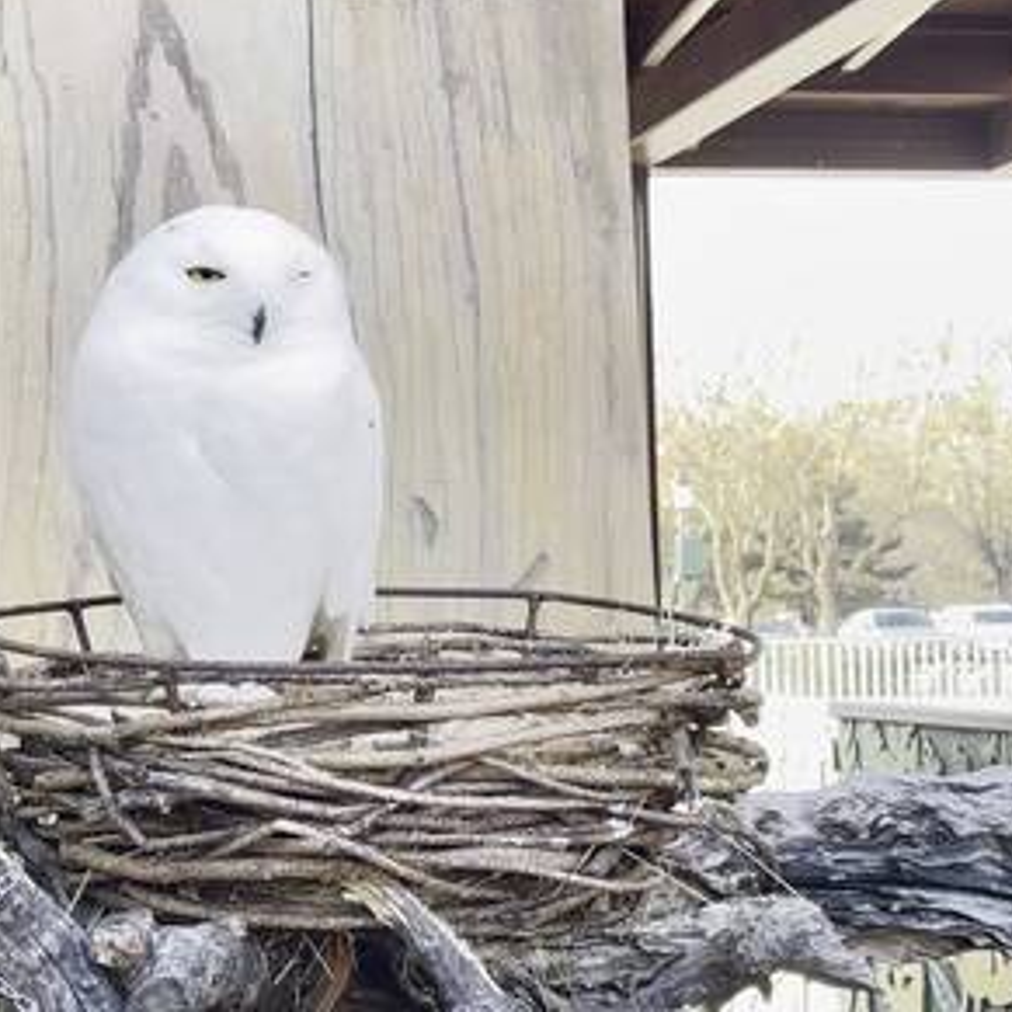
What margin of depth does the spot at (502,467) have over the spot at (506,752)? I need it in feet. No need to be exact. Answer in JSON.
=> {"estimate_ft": 6}
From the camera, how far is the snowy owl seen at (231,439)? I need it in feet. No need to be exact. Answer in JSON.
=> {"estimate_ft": 11}
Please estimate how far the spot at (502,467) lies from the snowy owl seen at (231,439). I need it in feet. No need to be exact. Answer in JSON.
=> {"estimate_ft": 5}
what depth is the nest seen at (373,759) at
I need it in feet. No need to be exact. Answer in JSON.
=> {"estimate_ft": 10}
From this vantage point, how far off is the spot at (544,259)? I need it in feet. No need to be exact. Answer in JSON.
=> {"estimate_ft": 16}
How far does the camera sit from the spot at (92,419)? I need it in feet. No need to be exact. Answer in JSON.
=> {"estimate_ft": 11}
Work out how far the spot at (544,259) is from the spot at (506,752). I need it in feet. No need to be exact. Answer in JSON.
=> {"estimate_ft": 6}
